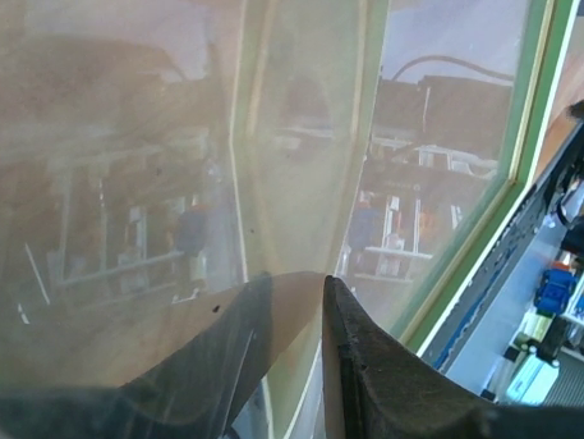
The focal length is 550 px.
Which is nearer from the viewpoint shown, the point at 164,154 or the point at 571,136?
the point at 164,154

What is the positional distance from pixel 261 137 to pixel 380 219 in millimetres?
111

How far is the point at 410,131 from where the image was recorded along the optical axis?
0.234 m

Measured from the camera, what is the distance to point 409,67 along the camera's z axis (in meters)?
0.208

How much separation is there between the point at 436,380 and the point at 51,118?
78 mm

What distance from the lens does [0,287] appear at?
4.11 inches

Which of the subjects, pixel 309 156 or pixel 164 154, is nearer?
pixel 164 154

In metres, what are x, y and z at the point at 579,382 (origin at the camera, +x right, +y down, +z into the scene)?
(1.843, 1.040, 3.489)

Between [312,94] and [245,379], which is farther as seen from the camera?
[312,94]

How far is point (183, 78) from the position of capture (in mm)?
120

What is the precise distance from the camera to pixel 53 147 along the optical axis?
101 mm

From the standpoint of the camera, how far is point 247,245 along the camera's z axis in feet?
0.550

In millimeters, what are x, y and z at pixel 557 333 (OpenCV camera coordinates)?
(1751, 749, 3595)

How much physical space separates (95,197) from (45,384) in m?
0.045

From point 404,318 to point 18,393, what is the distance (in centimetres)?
25.8

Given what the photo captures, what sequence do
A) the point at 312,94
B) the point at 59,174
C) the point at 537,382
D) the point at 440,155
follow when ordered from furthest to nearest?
the point at 537,382 → the point at 440,155 → the point at 312,94 → the point at 59,174

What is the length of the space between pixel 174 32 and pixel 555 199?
2.060 feet

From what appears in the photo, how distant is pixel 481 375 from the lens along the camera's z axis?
0.809m

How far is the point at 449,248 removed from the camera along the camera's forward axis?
0.368 metres

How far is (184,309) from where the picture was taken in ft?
0.510

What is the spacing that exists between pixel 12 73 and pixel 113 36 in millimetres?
20

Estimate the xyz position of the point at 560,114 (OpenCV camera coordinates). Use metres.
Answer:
(0.244, -0.096, 0.497)

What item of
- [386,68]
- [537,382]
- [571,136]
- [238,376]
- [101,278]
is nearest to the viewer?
[238,376]
